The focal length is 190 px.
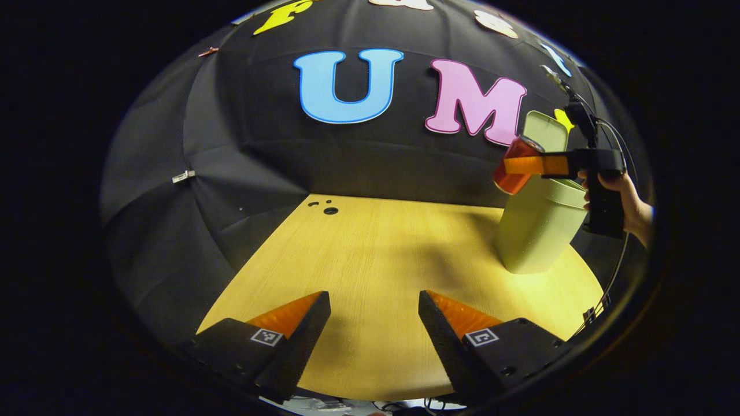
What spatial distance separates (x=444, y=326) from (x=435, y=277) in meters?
0.33

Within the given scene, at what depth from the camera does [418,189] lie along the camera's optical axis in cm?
65.9

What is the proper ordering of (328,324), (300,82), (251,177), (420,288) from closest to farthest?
(328,324) → (420,288) → (300,82) → (251,177)

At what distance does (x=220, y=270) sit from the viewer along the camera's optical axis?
1.839 feet

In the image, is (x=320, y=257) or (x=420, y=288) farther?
(x=320, y=257)

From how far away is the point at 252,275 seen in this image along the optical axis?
1.172 ft

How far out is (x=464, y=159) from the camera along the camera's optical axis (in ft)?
1.80

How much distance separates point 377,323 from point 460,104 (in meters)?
0.67

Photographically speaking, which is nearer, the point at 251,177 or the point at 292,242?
the point at 292,242

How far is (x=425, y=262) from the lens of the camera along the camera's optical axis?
43.3cm

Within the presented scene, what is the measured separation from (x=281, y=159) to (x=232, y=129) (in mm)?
261

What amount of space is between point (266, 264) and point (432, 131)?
634 mm

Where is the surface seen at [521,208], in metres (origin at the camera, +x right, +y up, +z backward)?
(0.374, 0.014, -0.346)

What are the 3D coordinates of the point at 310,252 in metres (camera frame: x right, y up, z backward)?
(-0.154, -0.114, -0.455)

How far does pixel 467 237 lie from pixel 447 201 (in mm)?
212

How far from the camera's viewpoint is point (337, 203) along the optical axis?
0.71 meters

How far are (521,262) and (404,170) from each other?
48.9 centimetres

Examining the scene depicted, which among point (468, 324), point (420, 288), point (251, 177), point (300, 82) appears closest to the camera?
point (468, 324)

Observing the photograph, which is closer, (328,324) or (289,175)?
(328,324)

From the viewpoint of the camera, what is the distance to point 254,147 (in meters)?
0.55

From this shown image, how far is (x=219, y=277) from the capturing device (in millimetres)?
552

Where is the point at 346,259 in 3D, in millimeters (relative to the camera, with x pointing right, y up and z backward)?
(-57, -128, -438)

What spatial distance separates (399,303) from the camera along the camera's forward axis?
0.32m
